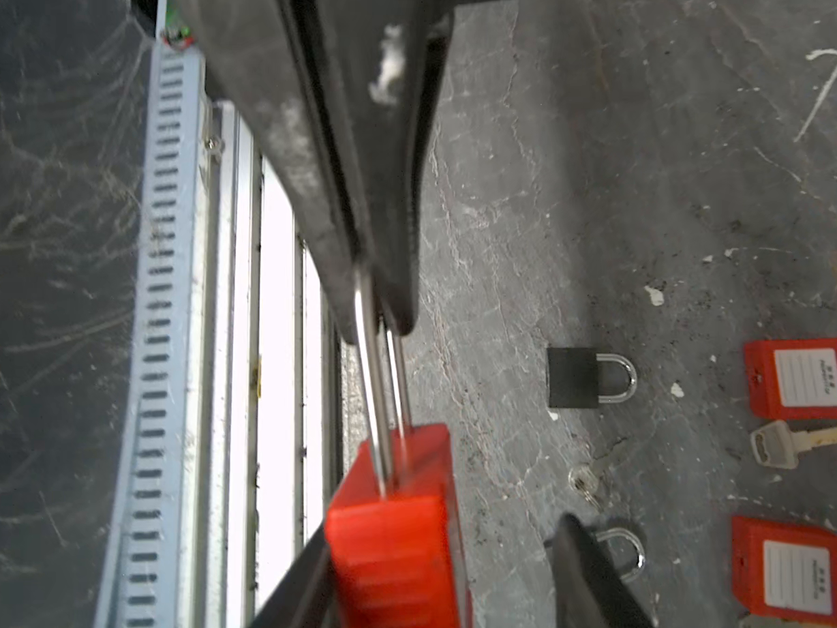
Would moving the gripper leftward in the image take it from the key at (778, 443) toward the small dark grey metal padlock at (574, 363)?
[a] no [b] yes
b
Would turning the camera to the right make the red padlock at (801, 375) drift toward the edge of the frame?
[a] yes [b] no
b
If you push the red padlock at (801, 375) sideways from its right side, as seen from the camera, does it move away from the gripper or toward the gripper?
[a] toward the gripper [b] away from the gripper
a
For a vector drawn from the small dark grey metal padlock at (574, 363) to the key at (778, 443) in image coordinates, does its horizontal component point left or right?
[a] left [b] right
b
